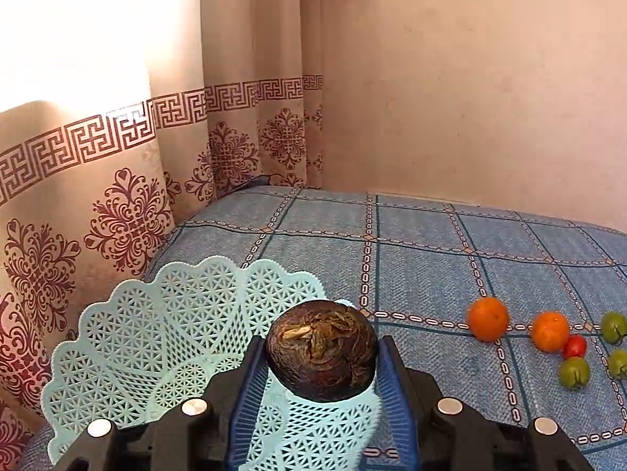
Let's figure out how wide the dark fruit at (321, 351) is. 1.6 inches.
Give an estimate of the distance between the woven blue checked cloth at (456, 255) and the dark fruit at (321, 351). 12.3 inches.
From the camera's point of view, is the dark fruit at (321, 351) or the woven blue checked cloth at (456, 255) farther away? The woven blue checked cloth.
